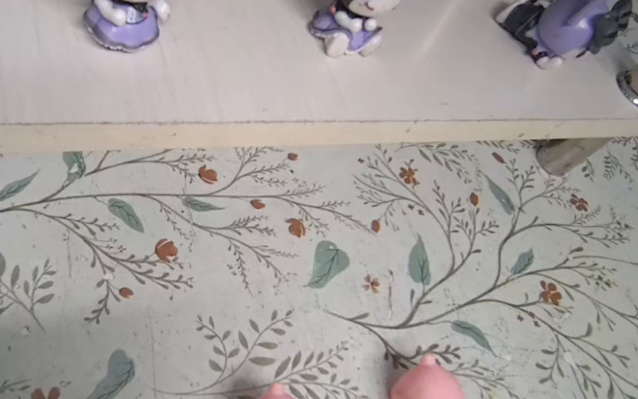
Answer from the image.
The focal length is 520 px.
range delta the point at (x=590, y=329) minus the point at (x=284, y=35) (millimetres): 92
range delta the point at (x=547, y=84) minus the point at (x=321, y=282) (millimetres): 68
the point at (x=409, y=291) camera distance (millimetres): 307
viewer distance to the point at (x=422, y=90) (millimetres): 292
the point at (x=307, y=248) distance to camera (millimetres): 288
